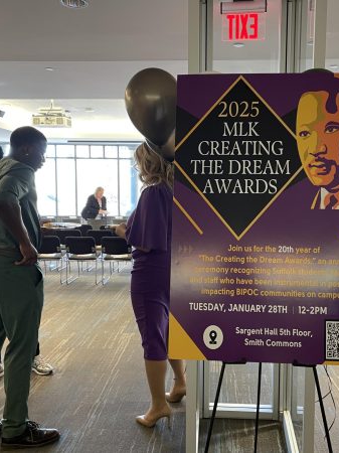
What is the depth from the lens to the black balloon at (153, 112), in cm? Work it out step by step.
Opposite edges: (152, 67), (152, 145)
Actual size across the view: about 32.0 cm
Size in pixels = 145 - 67 = 78 px
Focal length: about 430 px
Distance from the camera = focal length * actual size / size in pixels = 430 * 32.0 / 78 = 176.4 cm
